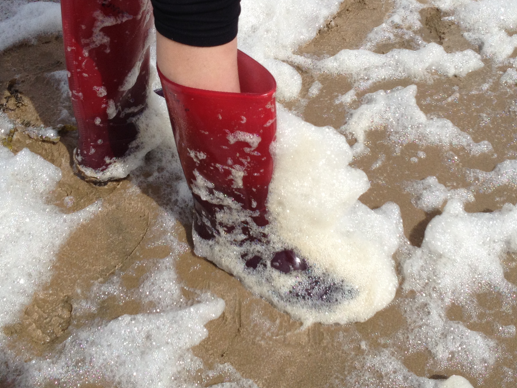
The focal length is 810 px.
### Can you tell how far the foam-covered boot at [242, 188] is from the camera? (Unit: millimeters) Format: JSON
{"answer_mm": 875}

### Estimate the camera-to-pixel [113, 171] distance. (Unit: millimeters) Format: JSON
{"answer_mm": 1039}

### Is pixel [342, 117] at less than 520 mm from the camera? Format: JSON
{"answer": false}

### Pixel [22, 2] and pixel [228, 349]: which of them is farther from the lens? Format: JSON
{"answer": "pixel [22, 2]"}

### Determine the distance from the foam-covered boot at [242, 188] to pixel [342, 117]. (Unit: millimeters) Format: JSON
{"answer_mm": 287}

